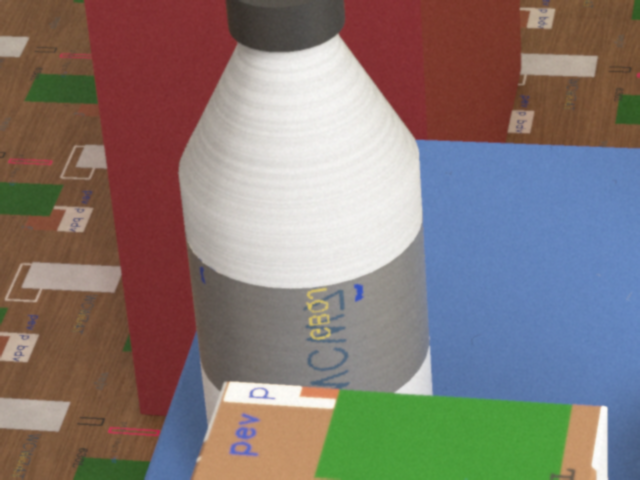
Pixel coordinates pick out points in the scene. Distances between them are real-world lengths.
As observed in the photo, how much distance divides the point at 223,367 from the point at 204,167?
6.0 cm

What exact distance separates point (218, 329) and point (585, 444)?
0.795 ft

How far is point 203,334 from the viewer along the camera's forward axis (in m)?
0.714

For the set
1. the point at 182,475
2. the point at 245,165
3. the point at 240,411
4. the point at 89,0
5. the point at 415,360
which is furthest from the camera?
the point at 89,0

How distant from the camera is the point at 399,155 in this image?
68.5cm

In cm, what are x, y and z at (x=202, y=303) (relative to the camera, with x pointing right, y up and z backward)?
(-3.1, -1.7, -70.6)

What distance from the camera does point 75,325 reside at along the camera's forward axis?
220.2 centimetres

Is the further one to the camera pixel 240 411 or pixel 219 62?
pixel 219 62

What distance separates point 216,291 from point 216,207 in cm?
2.7

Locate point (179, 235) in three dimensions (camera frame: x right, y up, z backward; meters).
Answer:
(-0.106, 0.003, -1.983)

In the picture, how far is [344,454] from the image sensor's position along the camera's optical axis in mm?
475

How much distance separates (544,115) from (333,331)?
5.725 feet

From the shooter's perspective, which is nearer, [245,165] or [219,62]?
[245,165]

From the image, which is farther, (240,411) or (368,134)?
(368,134)

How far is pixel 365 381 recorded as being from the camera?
704 mm

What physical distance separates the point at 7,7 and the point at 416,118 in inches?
34.14

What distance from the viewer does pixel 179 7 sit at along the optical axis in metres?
1.866

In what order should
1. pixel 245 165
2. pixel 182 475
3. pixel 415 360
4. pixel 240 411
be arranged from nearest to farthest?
pixel 240 411 < pixel 245 165 < pixel 415 360 < pixel 182 475

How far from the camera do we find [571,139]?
238.3cm

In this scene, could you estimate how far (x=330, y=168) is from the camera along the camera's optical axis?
671mm

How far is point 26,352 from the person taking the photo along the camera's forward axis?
7.140 feet

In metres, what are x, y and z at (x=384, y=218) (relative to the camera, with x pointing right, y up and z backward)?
(0.017, 0.006, -0.680)

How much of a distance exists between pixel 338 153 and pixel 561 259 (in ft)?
0.707
